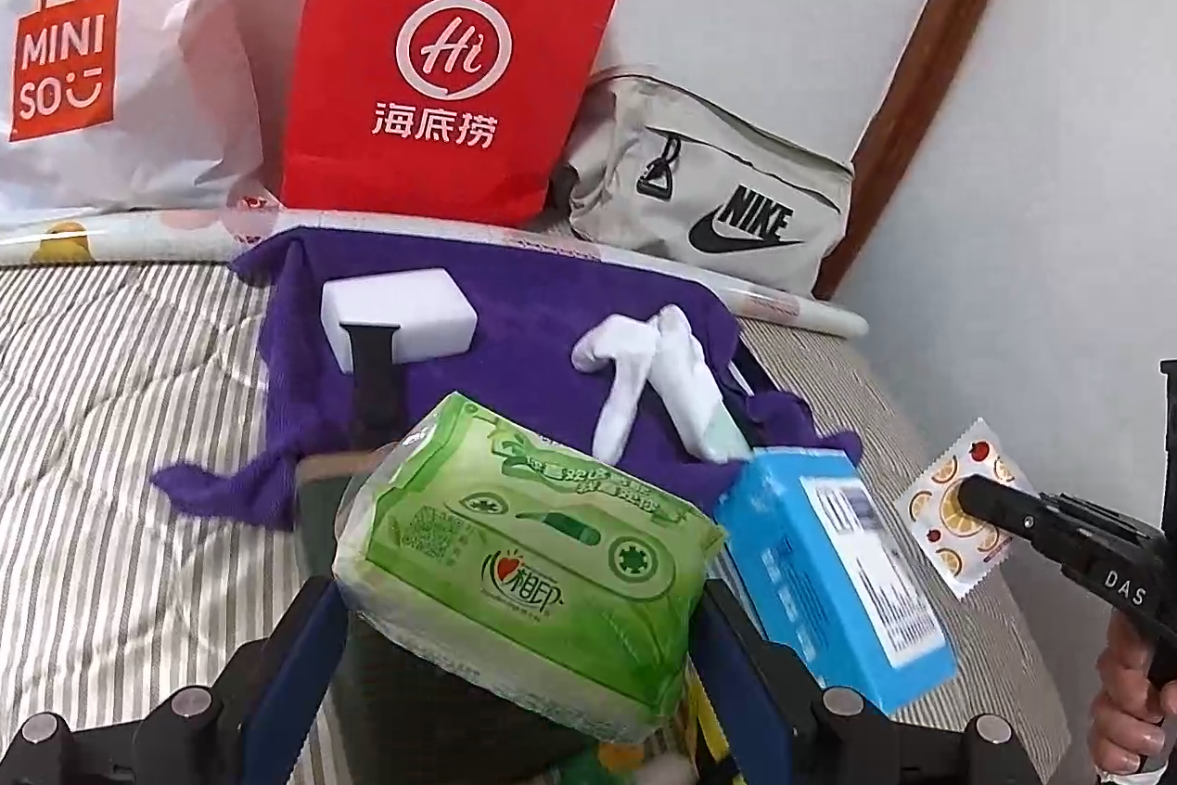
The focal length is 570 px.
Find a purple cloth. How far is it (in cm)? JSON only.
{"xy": [537, 302], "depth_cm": 40.8}
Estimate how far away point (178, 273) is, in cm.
33.2
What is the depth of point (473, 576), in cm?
10.3
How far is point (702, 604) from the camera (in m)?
0.11
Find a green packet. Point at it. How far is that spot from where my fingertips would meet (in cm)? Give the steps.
Where the fingertips would meet: at (514, 586), depth ≈ 13.1 cm
Green packet: at (527, 566), depth ≈ 10.5 cm
Ahead = object depth - fingertip depth = 10.5 - 13.1 = -2.6 cm
Right of the fingertips ≈ 0.2 cm
Down from the fingertips ≈ -1.1 cm
Straight-line distance = √(ahead² + right² + down²) = √((-2.6)² + 0.2² + (-1.1)²) = 2.8 cm
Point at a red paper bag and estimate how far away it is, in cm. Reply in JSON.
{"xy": [450, 34], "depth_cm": 33.5}
